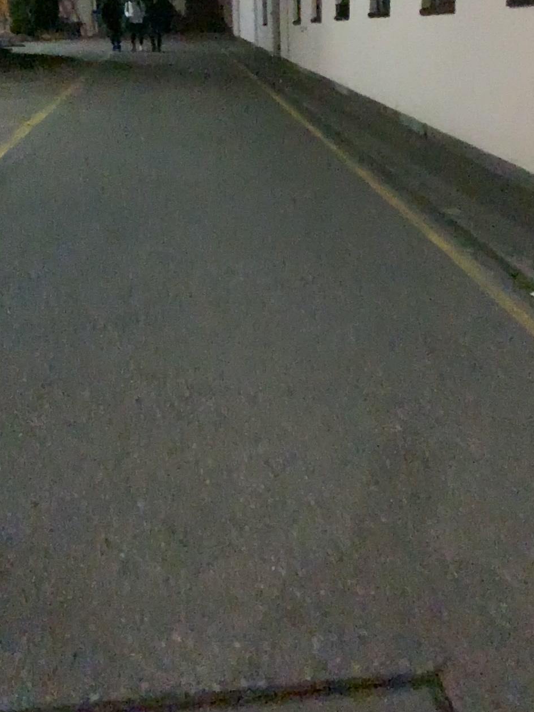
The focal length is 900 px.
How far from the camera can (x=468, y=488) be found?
2.74 metres

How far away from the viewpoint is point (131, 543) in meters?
2.48

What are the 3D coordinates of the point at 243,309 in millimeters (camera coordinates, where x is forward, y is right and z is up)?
(4229, -113, 219)

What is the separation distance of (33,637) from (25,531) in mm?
454

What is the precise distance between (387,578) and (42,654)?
2.79ft

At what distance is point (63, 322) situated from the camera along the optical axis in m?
4.06

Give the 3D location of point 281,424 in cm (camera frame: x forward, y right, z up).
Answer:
(316, 5, -24)

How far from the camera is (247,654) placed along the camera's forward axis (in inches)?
81.6

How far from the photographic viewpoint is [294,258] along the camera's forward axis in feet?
16.3

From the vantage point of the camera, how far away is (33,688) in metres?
1.99

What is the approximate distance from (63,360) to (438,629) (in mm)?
2042

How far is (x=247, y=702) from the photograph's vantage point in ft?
6.37

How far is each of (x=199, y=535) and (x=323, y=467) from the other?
527mm

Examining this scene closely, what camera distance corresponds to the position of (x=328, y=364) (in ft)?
11.9

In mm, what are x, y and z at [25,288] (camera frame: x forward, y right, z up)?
(4493, -1196, 337)

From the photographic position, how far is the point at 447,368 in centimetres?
360
